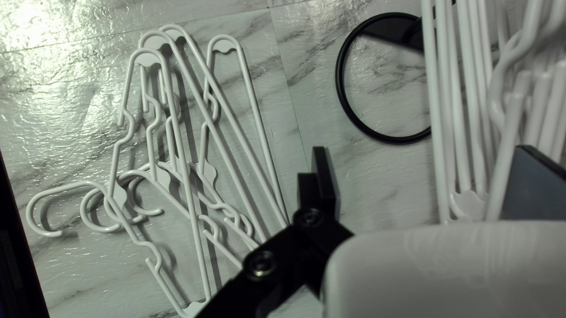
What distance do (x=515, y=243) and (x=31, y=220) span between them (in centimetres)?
39.5

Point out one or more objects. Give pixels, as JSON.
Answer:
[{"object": "loose hangers", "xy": [187, 177]}]

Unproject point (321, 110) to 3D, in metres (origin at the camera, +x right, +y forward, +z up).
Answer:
(0.044, 0.373, 0.062)

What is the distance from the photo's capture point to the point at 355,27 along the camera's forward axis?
381 mm

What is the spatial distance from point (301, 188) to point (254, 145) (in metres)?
0.240

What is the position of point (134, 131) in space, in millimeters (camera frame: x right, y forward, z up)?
(-159, 332, 33)

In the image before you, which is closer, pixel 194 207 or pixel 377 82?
pixel 194 207

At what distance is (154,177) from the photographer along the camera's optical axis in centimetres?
33.6

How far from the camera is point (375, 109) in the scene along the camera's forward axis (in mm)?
384

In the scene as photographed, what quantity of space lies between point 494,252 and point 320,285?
0.179 ft

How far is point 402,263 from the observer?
2.69 inches

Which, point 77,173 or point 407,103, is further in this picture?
point 407,103

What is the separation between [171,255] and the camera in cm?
34.3

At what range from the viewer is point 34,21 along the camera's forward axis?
1.053ft

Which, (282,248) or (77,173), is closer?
(282,248)

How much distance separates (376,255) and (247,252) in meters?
0.303

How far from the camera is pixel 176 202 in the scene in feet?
1.116

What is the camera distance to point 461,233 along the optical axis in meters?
0.075
